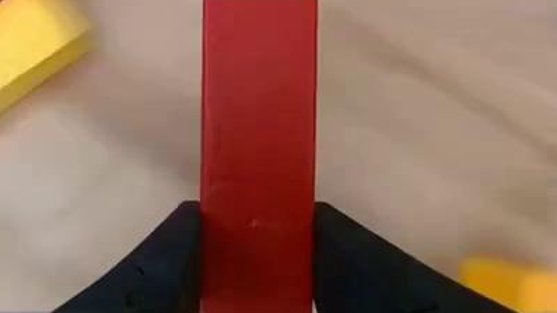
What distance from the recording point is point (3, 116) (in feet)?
0.46

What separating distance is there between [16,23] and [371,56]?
0.381 feet

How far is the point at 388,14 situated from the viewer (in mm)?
163

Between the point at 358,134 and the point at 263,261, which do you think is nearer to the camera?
the point at 263,261

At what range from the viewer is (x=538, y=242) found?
0.16m

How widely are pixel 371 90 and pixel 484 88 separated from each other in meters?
0.04

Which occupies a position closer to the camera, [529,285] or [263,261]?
[263,261]

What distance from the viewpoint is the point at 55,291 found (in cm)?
13.5

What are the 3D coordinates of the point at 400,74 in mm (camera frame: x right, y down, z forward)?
(41, -28, 161)

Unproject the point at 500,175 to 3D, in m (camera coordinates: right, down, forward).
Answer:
(0.073, 0.006, 0.162)

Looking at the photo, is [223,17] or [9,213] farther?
[9,213]

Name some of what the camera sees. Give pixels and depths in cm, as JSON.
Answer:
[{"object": "long red bar", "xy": [259, 147], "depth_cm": 9.1}]

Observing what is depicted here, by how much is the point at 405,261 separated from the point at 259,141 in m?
0.03

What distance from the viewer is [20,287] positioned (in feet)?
0.44

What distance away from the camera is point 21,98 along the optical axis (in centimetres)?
14.0

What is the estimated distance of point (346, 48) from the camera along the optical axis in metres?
0.16

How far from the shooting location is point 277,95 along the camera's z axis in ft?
0.30

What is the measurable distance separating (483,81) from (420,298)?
119 mm
